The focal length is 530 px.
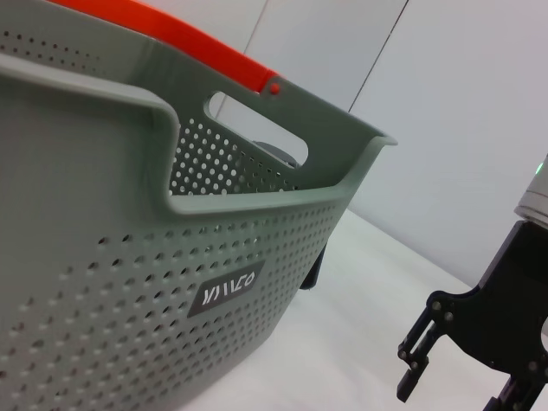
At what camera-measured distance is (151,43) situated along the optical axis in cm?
46.8

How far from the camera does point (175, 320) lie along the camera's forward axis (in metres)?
0.24

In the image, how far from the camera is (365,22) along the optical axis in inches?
32.59

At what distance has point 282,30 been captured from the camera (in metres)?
0.66

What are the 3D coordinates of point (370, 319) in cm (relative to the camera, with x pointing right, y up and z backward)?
(10.2, -12.1, -56.1)

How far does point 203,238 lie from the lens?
218mm

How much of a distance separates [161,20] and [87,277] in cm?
34.3

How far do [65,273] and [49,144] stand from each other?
0.05 m

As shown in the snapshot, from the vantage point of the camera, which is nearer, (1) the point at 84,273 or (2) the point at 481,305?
(1) the point at 84,273

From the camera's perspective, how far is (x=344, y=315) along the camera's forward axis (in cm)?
54.3

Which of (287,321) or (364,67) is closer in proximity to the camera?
(287,321)

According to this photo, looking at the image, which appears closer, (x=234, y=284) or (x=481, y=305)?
(x=234, y=284)

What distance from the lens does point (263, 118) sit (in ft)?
2.42

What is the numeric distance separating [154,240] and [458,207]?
2.524 feet

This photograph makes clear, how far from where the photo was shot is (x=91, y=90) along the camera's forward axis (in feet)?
0.42

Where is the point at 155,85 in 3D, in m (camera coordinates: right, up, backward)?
(-0.108, 0.110, -0.481)

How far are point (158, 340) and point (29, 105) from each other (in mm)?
143

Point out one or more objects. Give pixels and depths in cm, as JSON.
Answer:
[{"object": "bin", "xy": [127, 259], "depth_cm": 18.8}]
